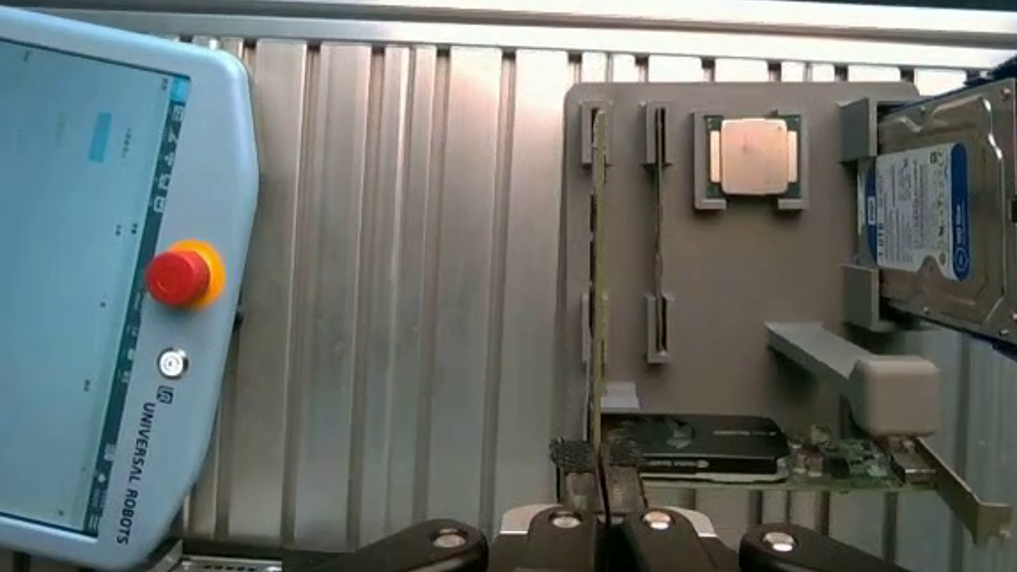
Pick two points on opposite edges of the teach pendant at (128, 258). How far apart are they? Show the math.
Actual size ~ 29.5 cm
Opposite edges: (128, 32), (128, 569)
Size in the image = 569 - 32 = 537 px
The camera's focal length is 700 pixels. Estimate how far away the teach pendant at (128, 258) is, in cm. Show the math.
Distance = focal length * actual size / size in the image = 700 * 29.5 / 537 = 38.5 cm
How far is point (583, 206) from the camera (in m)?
0.41
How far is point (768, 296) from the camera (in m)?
0.41
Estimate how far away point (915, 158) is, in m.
0.33
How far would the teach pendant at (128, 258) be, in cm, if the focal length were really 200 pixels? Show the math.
Distance = focal length * actual size / size in the image = 200 * 29.5 / 537 = 11.0 cm
